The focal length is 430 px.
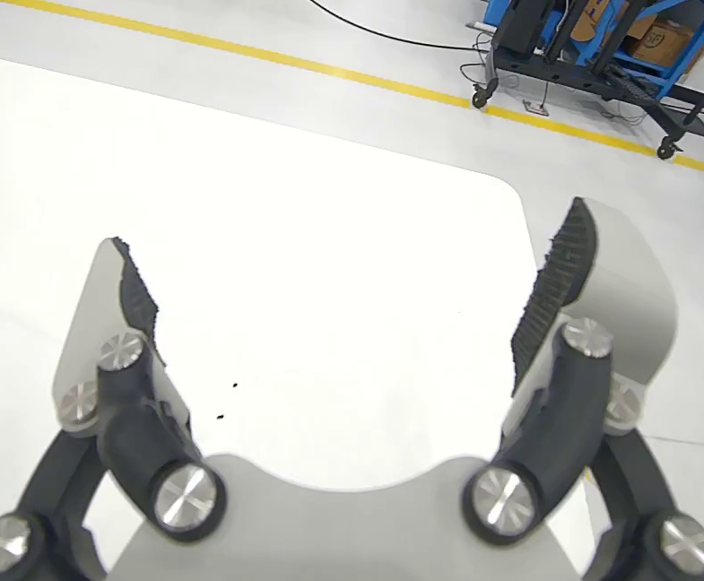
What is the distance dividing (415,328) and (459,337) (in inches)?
1.32

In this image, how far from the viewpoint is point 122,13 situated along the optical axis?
5.603ft

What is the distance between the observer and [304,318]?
12.08 inches

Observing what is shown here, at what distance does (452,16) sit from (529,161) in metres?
1.458

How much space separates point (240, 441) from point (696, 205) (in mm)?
2194

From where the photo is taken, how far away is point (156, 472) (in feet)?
0.228

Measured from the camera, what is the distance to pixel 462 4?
2.697m

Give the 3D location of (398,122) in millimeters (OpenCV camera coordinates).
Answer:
(198, -686, 1701)

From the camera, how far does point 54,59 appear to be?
1413mm

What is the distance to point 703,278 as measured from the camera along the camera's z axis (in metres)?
1.531

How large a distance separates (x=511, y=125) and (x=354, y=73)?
0.750m

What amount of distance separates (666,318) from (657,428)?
1.332m

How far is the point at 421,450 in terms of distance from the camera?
28.0 centimetres

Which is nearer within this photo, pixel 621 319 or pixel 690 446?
pixel 621 319

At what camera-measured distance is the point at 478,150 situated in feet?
5.599

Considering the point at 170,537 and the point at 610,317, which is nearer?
the point at 170,537

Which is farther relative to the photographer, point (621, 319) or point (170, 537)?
point (621, 319)

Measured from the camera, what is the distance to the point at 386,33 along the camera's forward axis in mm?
2173

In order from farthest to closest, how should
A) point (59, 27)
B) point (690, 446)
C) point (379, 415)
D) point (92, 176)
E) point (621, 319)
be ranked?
1. point (59, 27)
2. point (690, 446)
3. point (92, 176)
4. point (379, 415)
5. point (621, 319)

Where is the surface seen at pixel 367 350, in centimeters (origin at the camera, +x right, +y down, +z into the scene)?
(1.0, 4.0, 30.7)

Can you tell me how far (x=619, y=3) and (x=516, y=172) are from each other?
3.956ft

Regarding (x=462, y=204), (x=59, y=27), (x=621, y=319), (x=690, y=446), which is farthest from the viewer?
(x=59, y=27)

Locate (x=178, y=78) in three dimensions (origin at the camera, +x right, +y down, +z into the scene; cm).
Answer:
(-68.0, -82.4, 153.6)
